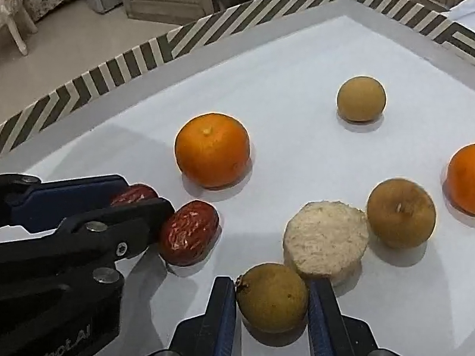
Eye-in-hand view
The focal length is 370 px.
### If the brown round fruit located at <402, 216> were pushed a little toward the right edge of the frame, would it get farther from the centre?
Yes.

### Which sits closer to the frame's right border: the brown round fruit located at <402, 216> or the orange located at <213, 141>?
The brown round fruit.

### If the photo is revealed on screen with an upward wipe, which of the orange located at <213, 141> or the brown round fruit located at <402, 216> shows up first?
The brown round fruit.

